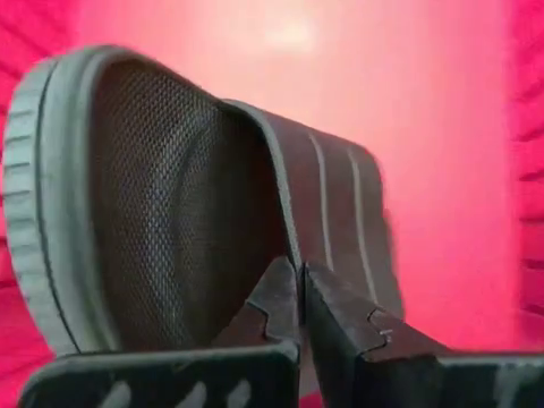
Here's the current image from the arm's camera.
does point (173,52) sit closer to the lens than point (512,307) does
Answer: Nope.
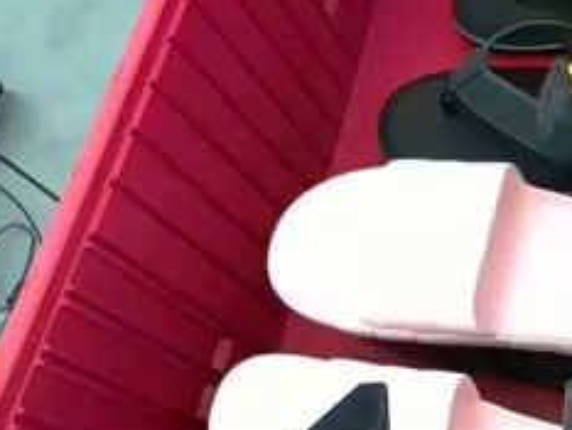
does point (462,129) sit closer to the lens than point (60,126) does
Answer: Yep.
